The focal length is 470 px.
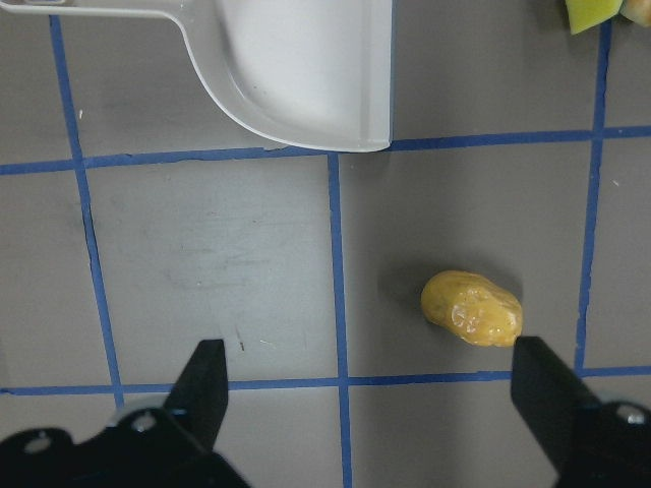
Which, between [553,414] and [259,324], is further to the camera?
[259,324]

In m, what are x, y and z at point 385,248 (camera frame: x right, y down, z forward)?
(0.053, 0.005, 0.452)

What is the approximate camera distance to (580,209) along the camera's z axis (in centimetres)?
44.2

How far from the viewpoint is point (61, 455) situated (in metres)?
0.09

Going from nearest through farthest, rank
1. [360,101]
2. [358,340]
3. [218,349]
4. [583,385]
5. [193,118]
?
[583,385] < [218,349] < [360,101] < [193,118] < [358,340]

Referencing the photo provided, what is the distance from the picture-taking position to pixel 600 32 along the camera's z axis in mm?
417

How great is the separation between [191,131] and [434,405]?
0.36 meters

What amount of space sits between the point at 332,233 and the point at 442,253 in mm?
108

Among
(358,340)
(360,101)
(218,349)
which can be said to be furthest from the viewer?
(358,340)

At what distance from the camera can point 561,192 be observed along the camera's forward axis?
0.44 metres

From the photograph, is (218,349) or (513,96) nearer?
(218,349)

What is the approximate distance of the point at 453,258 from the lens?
0.45 meters

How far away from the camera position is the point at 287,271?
45.8 cm

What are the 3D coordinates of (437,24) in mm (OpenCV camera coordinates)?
(96, -195, 420)

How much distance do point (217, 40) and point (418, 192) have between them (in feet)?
0.73

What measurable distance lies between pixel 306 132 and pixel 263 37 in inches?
3.52

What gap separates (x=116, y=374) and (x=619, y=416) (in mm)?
482

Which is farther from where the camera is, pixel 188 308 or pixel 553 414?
pixel 188 308

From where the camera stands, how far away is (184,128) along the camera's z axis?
0.44 metres

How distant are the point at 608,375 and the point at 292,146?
1.254ft

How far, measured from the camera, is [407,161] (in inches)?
17.30

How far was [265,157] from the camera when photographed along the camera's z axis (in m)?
0.44

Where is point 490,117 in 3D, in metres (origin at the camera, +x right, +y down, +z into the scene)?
(0.148, -0.115, 0.432)
